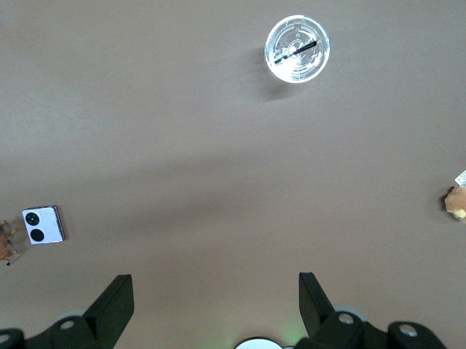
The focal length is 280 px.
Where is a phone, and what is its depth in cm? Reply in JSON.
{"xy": [44, 225], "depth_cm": 63.2}
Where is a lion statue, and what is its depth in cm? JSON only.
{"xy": [7, 243], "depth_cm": 65.6}
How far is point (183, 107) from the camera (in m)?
0.584
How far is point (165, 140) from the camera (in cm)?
60.0
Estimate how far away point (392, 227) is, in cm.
62.7
